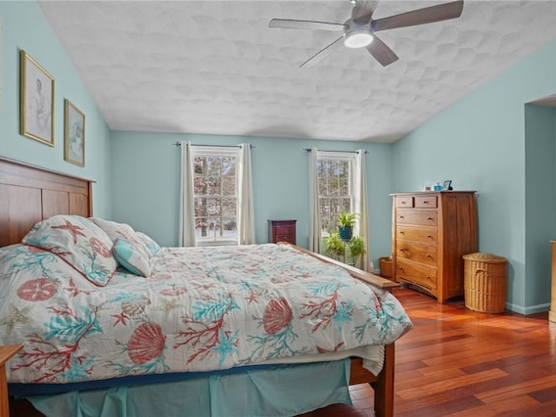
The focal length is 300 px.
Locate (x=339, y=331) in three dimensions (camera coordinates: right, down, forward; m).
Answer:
(0.30, 0.60, 1.49)

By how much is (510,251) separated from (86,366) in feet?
13.5

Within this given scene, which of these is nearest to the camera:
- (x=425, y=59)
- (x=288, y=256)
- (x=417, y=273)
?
(x=288, y=256)

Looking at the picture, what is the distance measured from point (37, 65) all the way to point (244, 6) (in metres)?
1.63

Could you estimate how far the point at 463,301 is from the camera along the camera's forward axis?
12.4 feet

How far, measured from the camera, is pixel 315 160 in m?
4.97

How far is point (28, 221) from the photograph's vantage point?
1.83m

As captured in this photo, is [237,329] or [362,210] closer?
[237,329]

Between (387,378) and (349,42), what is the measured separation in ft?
7.32

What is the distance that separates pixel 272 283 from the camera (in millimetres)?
1678

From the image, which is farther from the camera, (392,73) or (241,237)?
(241,237)

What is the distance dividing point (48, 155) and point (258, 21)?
6.85 feet

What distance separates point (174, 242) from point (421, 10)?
12.9 ft

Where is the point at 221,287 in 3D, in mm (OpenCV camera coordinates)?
(-298, 414, 1575)

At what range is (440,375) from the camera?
2113 millimetres

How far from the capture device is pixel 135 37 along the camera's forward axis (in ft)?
8.80

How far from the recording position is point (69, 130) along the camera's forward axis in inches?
106

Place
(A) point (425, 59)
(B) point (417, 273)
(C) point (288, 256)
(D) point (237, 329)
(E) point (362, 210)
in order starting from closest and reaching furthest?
(D) point (237, 329) → (C) point (288, 256) → (A) point (425, 59) → (B) point (417, 273) → (E) point (362, 210)

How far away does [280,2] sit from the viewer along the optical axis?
8.25 ft

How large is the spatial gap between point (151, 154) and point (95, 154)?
3.02 ft

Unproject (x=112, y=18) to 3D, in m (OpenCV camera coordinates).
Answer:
(-1.38, -1.58, 2.46)

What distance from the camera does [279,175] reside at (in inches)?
192

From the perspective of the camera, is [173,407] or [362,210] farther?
[362,210]
